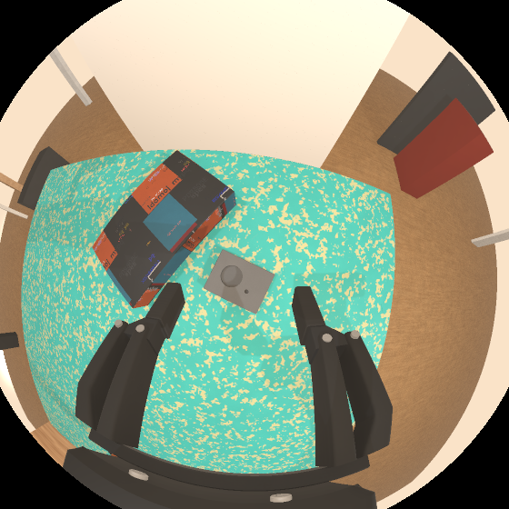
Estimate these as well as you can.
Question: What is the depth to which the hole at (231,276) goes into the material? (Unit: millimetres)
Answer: 7

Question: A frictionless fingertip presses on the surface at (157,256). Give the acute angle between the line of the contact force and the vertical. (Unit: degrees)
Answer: 0

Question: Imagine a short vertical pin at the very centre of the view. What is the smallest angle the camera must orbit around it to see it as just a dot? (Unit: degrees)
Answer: 9

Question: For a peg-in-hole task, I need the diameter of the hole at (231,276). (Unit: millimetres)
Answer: 24

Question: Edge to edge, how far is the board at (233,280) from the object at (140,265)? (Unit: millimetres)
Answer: 27

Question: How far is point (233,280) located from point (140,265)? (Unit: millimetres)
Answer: 102

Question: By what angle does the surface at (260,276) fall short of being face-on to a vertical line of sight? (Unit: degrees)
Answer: 0

